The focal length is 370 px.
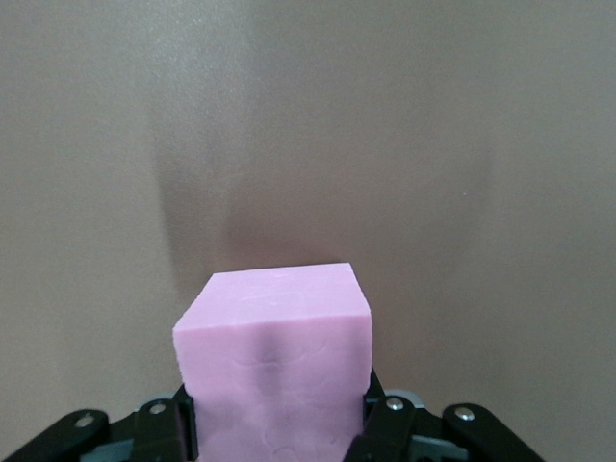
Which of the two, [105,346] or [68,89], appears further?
[105,346]

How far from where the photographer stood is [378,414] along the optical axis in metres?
0.107

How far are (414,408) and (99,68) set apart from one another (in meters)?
0.172

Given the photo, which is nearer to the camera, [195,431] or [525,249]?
[195,431]

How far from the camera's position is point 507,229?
17.4 cm

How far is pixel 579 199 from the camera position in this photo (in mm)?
173

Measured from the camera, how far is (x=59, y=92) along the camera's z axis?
0.496 ft

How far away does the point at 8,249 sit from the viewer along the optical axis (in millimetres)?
163

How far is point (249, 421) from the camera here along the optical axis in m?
0.118

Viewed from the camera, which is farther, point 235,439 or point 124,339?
point 124,339

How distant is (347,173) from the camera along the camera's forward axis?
165 mm

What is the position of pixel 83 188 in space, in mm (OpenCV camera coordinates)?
(-98, -19, 160)

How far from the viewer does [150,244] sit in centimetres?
16.6

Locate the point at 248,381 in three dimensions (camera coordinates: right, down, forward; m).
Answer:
(-0.019, 0.046, 0.115)

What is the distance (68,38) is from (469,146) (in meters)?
0.172

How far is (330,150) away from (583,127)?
0.114 metres

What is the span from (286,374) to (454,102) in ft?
0.428
